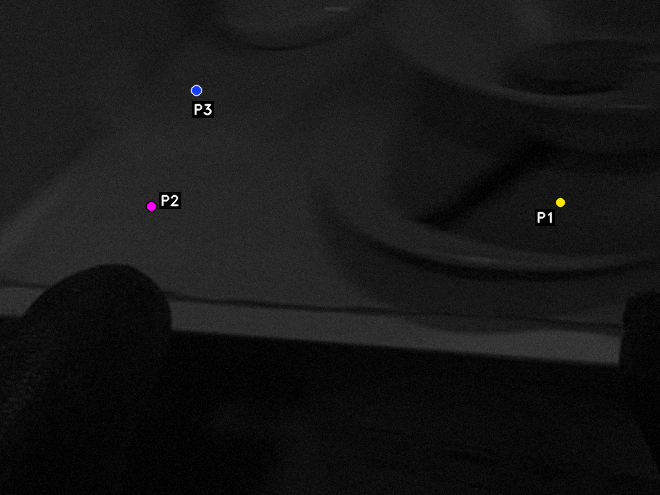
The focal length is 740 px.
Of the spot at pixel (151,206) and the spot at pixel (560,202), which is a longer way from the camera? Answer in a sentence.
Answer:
The spot at pixel (151,206) is deeper.
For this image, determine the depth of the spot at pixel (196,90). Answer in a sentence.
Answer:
Its depth is about 42.7 cm.
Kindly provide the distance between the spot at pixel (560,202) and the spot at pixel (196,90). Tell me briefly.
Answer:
Looks like 22.8 cm.
